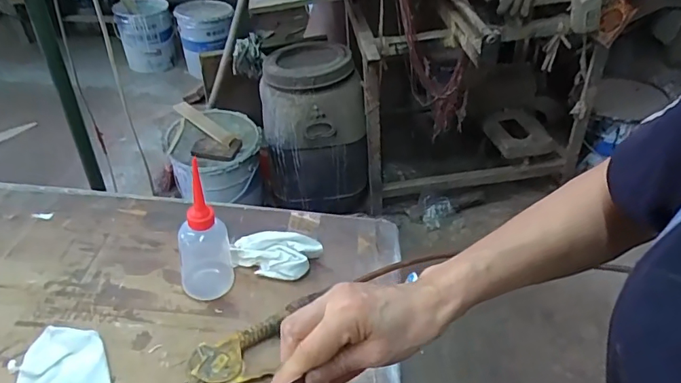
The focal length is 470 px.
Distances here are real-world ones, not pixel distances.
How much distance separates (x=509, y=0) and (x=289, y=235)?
88.4cm

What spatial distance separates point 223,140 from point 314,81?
35.9 cm

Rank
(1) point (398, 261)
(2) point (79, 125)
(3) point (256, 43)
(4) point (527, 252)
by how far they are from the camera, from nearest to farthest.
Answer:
1. (4) point (527, 252)
2. (1) point (398, 261)
3. (2) point (79, 125)
4. (3) point (256, 43)

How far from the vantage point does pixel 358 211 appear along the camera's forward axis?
65.82 inches

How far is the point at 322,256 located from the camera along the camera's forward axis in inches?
25.18

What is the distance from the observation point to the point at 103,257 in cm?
61.0

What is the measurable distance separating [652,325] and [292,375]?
200 mm

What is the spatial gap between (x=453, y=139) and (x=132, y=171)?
1.261m

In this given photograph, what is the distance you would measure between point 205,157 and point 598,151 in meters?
1.249

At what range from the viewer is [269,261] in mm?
597

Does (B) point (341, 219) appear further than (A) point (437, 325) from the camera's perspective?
Yes

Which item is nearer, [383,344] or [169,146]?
[383,344]

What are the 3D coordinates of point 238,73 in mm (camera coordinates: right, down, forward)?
(-350, -404, 1611)

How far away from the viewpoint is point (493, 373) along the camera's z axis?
122.1 centimetres

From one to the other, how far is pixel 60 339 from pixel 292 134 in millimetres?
1003

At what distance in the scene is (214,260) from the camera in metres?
0.605

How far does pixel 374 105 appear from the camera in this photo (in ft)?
4.543

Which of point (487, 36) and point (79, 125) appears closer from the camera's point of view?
point (487, 36)

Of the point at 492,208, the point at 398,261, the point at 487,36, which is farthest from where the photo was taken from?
the point at 492,208

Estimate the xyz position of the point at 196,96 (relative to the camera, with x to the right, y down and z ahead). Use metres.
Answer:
(-0.709, -0.470, 2.306)

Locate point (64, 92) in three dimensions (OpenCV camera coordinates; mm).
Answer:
(-652, -235, 1102)

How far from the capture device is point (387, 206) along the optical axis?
1676 mm

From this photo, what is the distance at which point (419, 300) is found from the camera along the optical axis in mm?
331
